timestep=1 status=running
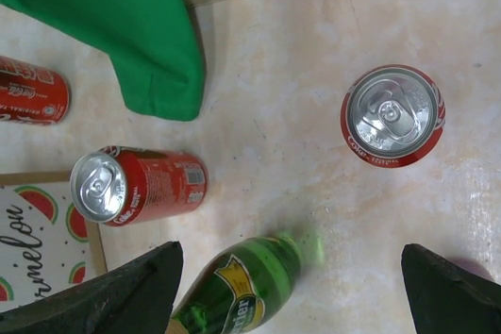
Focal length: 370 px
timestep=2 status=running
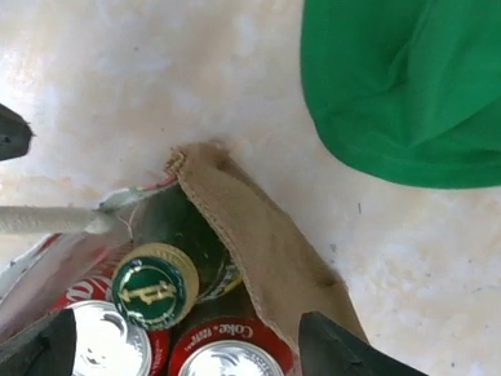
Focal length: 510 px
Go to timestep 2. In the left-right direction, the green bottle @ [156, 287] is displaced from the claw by 10 mm left.
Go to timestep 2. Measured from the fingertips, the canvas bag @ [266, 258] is 92 mm away.
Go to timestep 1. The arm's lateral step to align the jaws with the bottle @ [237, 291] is 40 mm left.
